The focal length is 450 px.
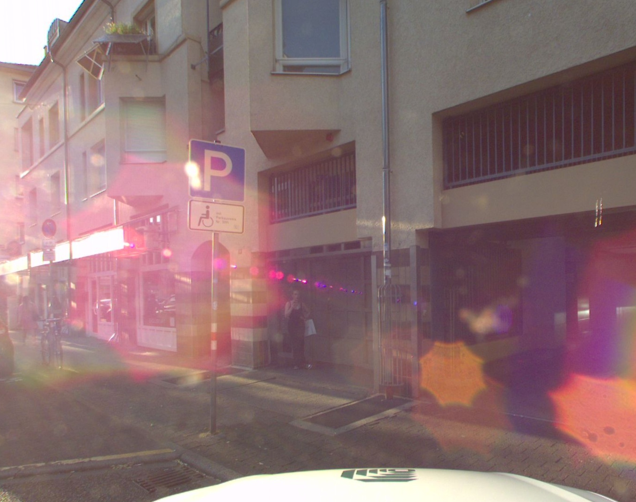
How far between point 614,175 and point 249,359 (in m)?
7.06

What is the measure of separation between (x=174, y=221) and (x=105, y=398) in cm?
538

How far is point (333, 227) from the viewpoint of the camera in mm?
7622

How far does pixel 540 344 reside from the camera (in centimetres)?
927

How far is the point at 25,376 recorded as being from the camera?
966 cm

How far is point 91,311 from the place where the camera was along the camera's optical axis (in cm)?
1686

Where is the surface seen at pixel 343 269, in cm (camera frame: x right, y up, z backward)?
(57, -40, -927)

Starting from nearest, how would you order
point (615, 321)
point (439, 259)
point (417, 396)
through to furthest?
point (417, 396), point (439, 259), point (615, 321)

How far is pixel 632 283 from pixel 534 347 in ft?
18.7

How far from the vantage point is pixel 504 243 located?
8.02m

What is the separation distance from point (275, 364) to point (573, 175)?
6.66 meters

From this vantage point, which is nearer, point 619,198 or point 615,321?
point 619,198

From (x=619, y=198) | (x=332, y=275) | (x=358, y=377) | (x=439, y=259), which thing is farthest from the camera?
(x=332, y=275)

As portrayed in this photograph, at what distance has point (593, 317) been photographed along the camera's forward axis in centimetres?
1200

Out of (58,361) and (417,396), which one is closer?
(417,396)

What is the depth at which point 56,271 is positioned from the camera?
20.7m

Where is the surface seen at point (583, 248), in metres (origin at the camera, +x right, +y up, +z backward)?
(7.23, 0.08, -11.58)

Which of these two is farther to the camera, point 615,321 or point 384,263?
point 615,321

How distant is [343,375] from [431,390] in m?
2.07

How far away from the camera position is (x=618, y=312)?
11957 mm

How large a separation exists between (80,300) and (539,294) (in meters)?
15.9

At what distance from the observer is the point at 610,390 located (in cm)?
573

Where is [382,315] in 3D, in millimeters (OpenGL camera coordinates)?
(970, -940, -6537)
